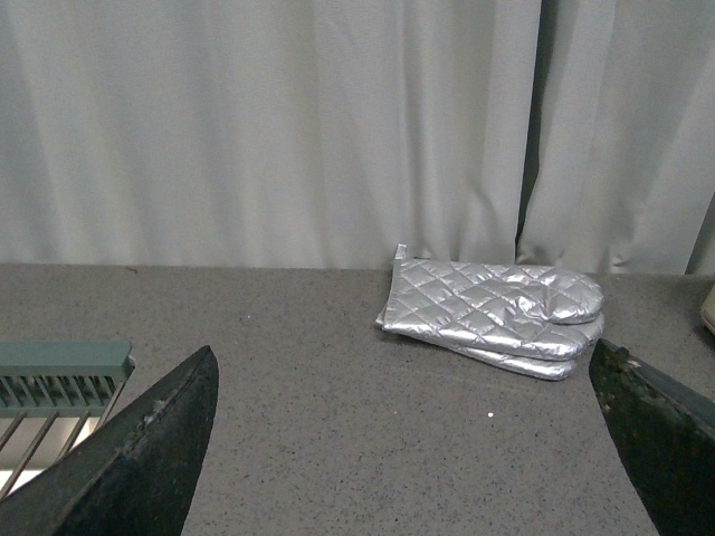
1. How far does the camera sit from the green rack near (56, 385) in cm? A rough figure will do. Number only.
45
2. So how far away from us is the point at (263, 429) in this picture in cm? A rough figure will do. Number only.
41
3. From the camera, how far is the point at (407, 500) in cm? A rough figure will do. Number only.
36
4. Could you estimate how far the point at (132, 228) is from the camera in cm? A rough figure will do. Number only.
62
